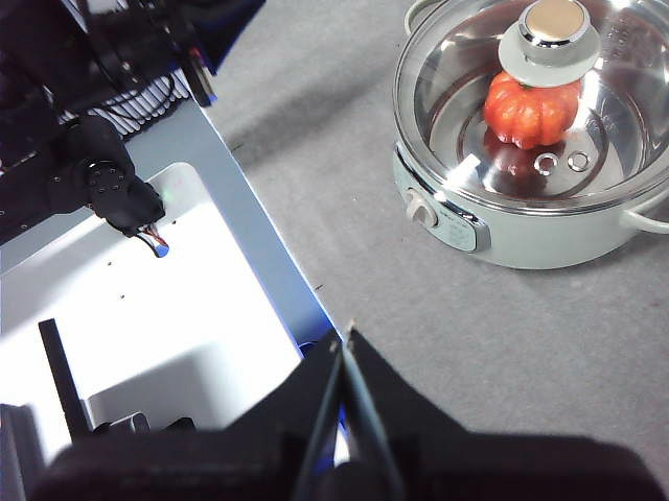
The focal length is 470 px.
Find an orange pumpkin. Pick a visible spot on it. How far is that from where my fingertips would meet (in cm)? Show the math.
Where the fingertips would meet: at (342, 339), depth ~ 13.4 cm
Orange pumpkin: at (528, 117), depth ~ 40.5 cm
Forward = object depth - fingertip depth = 40.5 - 13.4 = 27.1 cm
Right of the fingertips ~ 15.9 cm
Down from the fingertips ~ -13.9 cm
Distance = sqrt(forward**2 + right**2 + down**2) = sqrt(27.1**2 + 15.9**2 + (-13.9)**2) = 34.4 cm
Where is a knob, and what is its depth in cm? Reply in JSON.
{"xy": [419, 209], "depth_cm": 40.7}
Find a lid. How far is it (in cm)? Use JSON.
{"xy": [609, 159], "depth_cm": 44.4}
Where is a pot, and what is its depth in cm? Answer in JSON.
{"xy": [556, 206], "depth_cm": 34.0}
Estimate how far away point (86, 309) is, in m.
0.550
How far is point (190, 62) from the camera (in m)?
0.378
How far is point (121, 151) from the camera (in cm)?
46.3
